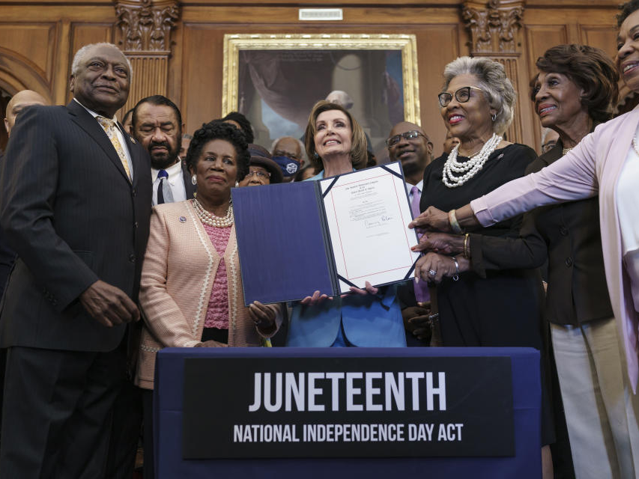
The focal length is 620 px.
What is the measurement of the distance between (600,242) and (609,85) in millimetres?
614

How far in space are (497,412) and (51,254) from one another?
1406 millimetres

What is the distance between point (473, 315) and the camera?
7.42 feet

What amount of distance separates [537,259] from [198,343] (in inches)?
47.6

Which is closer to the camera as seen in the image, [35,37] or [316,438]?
[316,438]

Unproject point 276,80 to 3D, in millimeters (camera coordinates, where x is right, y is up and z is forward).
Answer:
(-429, 1573, 6160)

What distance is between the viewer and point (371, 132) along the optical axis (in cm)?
607

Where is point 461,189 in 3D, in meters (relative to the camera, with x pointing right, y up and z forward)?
(0.54, 0.19, 2.37)

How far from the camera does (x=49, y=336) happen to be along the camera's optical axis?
2.04 m

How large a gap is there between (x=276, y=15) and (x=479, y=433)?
5645mm

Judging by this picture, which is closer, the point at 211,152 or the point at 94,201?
the point at 94,201

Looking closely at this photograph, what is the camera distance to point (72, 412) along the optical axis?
6.86 ft

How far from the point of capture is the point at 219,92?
6.17m

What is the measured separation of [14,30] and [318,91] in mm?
3093

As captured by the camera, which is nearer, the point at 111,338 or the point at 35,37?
the point at 111,338

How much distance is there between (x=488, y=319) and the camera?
223cm

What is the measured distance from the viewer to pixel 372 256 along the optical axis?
218cm

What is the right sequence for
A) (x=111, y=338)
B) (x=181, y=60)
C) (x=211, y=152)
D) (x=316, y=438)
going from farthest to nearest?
1. (x=181, y=60)
2. (x=211, y=152)
3. (x=111, y=338)
4. (x=316, y=438)

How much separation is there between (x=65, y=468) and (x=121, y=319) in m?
0.57

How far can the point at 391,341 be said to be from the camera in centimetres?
229

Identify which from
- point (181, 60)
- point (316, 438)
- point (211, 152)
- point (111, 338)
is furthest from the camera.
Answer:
point (181, 60)

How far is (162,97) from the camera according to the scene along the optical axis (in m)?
3.68

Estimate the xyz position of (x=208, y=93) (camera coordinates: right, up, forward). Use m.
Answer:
(-1.09, 1.44, 6.15)
